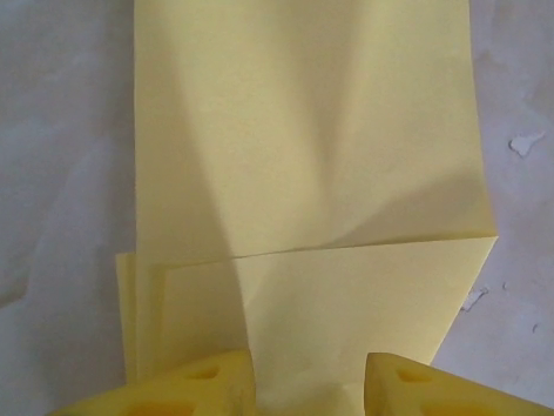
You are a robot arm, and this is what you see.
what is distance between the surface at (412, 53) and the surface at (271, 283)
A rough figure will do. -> That's roughly 0.07 meters.
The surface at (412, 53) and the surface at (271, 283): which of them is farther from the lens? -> The surface at (412, 53) is farther.
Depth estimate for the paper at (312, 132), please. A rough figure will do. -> Roughly 0.11 meters.
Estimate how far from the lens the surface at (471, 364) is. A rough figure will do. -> It's roughly 0.12 meters from the lens.
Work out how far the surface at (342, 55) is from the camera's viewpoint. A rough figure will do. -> The camera is 0.11 meters from the surface at (342, 55).
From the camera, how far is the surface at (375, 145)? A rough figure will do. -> The surface at (375, 145) sits about 0.11 meters away.
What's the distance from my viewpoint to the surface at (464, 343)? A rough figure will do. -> Around 0.12 meters.
